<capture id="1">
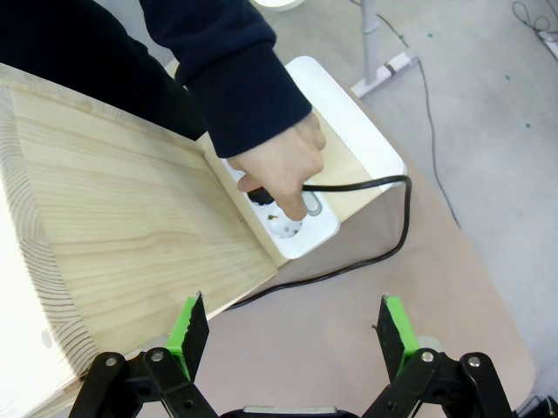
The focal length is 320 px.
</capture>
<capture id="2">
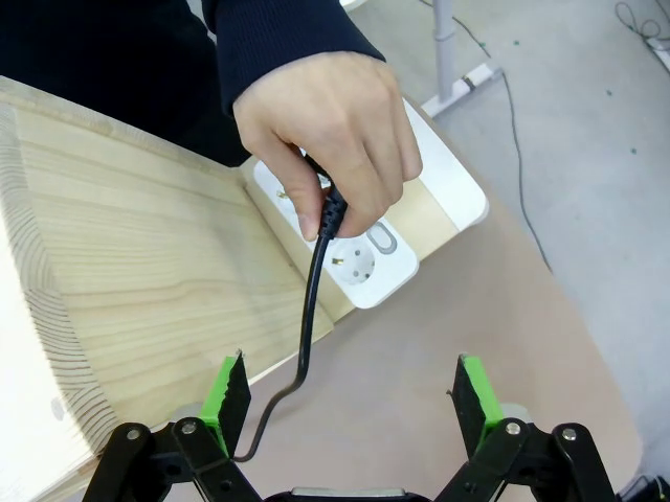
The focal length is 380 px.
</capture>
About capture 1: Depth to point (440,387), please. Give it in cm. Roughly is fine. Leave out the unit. 8
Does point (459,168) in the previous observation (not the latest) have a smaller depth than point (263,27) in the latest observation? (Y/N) N
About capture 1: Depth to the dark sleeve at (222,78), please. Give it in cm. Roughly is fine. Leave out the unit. 21
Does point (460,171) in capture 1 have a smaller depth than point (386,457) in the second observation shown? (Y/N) N
